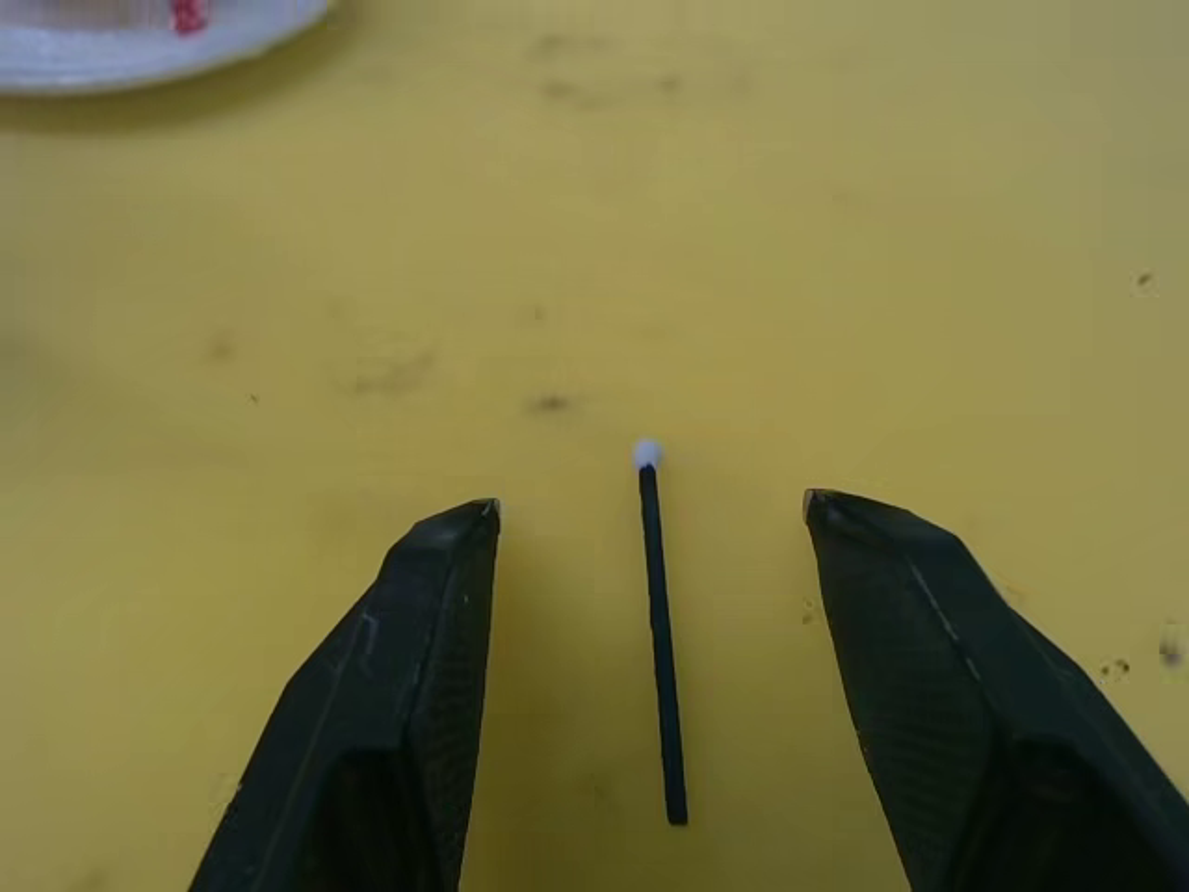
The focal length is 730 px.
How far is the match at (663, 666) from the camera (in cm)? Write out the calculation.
Real span ≈ 5.7 cm
Endpoints: (646, 440), (675, 824)
Apparent span = √((675 − 646)² + (824 − 440)²) = 385 px
Depth = focal length × real span / apparent span = 730 × 5.7 / 385 = 10.8 cm
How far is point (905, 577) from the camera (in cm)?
7.7
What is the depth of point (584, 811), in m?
0.09
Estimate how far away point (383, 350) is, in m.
0.13
